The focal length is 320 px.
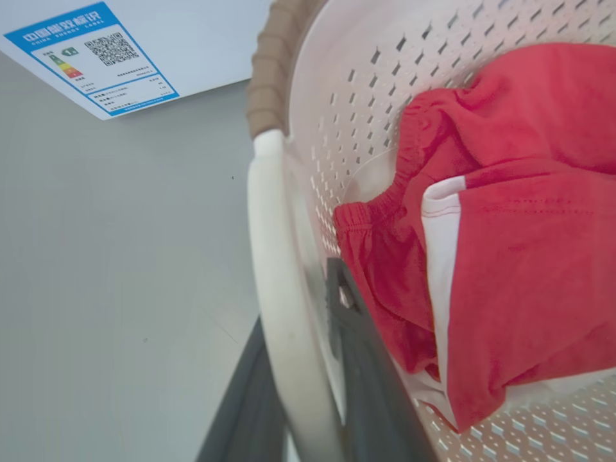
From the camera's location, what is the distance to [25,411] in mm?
202

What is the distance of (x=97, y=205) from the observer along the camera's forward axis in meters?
0.211

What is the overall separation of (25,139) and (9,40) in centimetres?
12.1

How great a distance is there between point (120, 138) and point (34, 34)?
8.9cm

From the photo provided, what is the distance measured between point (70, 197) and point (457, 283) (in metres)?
0.249

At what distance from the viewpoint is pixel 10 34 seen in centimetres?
12.3

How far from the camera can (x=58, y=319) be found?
20.6 centimetres

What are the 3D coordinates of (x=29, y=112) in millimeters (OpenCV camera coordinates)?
(-203, -86, 221)

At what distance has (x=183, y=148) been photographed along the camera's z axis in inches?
8.23

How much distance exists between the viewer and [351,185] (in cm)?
18.8

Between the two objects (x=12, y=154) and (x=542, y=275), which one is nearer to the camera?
(x=542, y=275)

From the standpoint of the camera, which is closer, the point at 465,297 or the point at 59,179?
the point at 465,297

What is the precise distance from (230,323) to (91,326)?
0.092 meters

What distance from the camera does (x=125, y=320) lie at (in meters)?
0.202

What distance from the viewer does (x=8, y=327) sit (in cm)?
20.8

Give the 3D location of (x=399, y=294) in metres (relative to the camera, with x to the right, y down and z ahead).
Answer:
(0.050, 0.035, 0.171)

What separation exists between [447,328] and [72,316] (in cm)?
22.9

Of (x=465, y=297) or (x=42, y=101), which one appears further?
(x=42, y=101)

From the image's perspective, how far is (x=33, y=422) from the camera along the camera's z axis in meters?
0.201

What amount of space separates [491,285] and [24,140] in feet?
1.041

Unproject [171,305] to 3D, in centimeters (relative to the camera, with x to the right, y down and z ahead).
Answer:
(-8.7, 4.7, 20.1)
